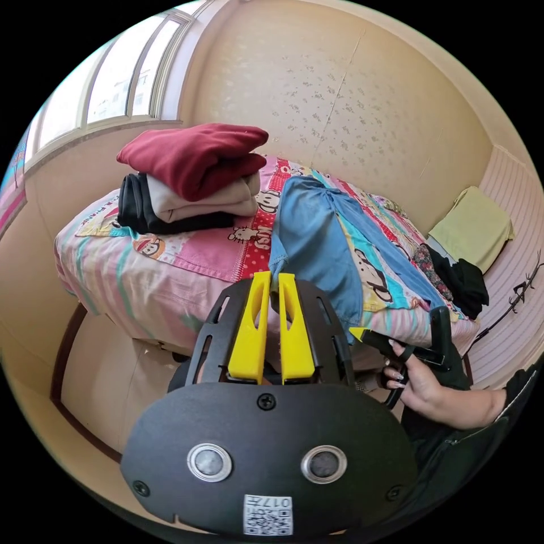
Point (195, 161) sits 20.9 centimeters from the camera.
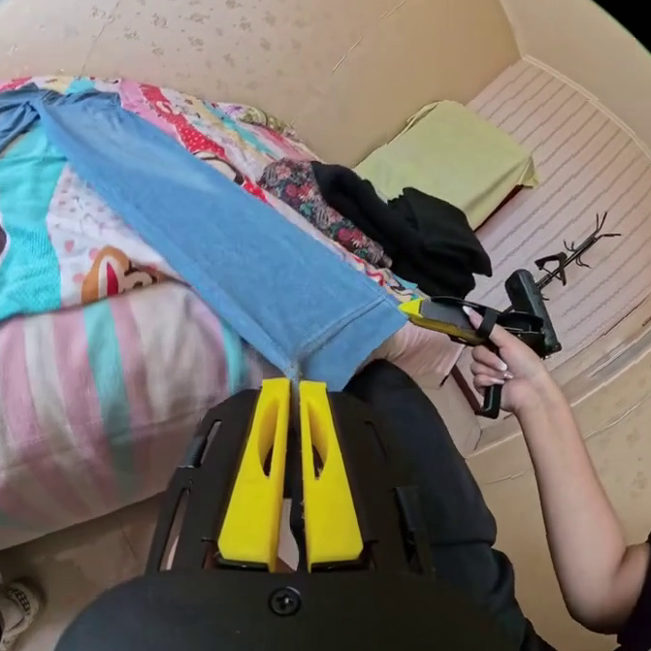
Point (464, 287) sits 78.2 centimeters from the camera.
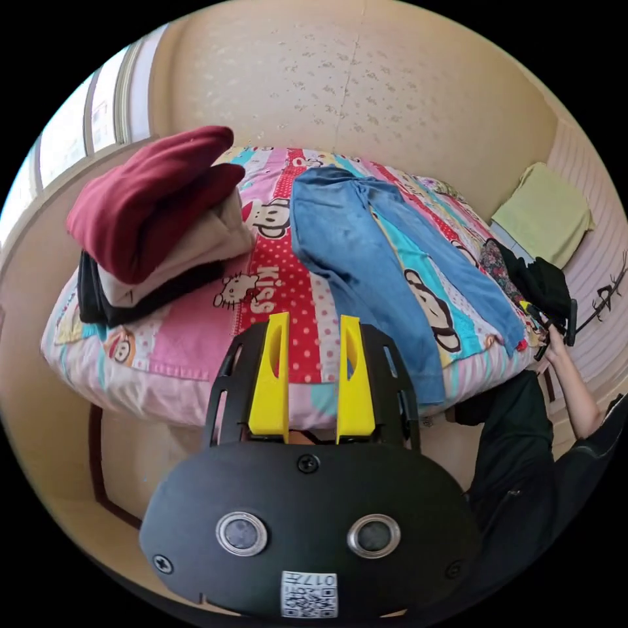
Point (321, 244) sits 38.5 centimeters from the camera.
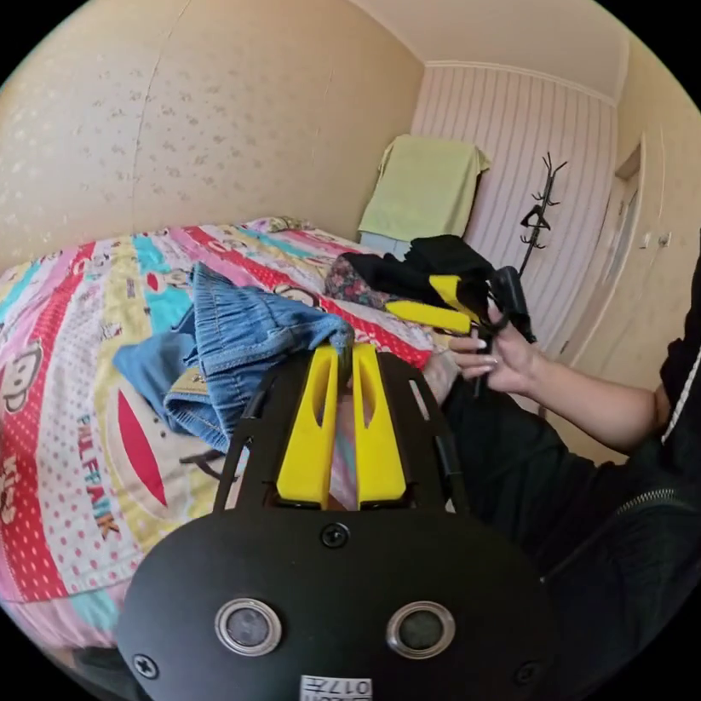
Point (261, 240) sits 125.0 centimeters from the camera.
